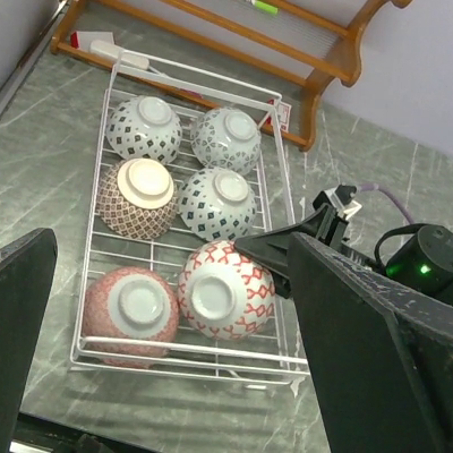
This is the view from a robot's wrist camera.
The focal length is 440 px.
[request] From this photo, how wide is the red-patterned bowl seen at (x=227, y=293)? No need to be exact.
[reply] 107 mm
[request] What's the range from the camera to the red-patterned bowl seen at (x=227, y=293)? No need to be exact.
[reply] 475 mm
